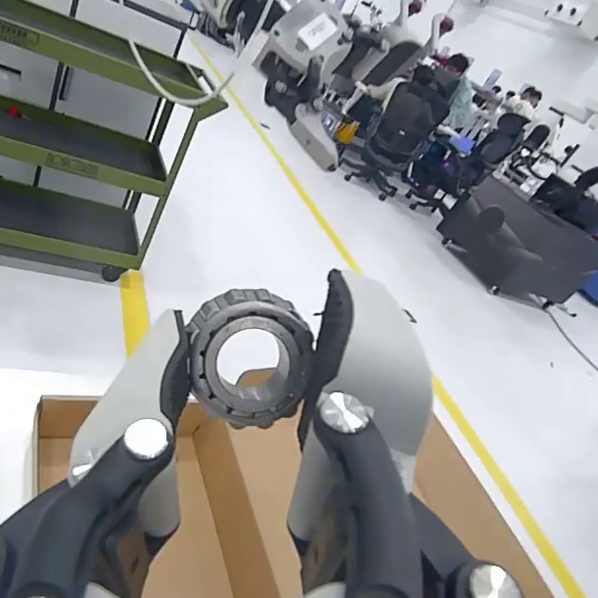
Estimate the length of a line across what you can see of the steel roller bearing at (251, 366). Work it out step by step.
Physical span ≈ 3.5 cm
Endpoints: (251, 290), (251, 426)
Span in pixels = 426 - 290 = 136 px
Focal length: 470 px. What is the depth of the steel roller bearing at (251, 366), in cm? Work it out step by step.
Distance from the camera = focal length * physical span / span in pixels = 470 * 3.5 / 136 = 12.1 cm
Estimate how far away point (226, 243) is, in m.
2.241
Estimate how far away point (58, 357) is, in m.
1.374
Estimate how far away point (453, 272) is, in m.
3.172
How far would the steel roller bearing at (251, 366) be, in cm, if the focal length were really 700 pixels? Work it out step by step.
Distance from the camera = focal length * physical span / span in pixels = 700 * 3.5 / 136 = 18.0 cm
